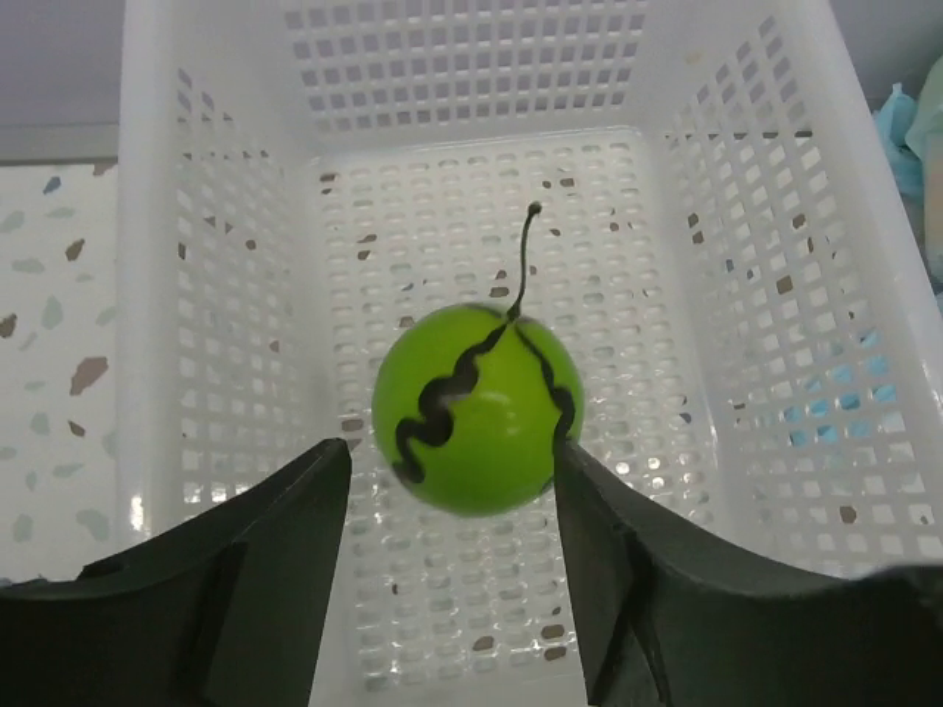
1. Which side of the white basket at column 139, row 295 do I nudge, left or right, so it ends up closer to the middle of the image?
left
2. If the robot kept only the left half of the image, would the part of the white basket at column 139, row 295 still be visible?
yes
